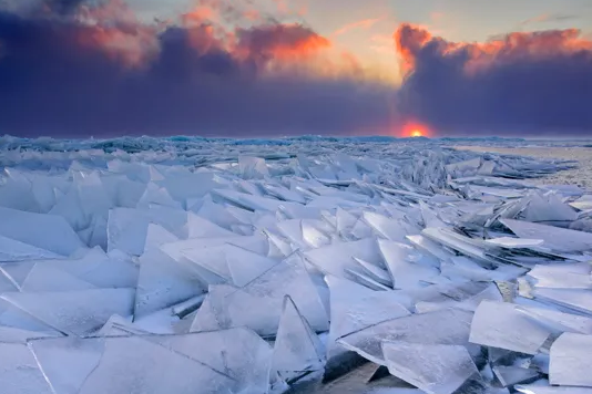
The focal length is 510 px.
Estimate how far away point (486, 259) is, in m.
3.144
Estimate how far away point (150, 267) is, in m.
2.550
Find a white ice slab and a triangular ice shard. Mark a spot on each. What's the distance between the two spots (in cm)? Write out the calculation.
White ice slab: at (74, 308), depth ≈ 225.1 cm
Triangular ice shard: at (411, 332), depth ≈ 208.8 cm
Difference across the image ≈ 144.8 cm
Depth difference = 225.1 - 208.8 = 16.3 cm
Distance = sqrt(difference across the image^2 + depth difference^2) = sqrt(144.8^2 + 16.3^2) = 145.7 cm
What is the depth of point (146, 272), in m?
2.527
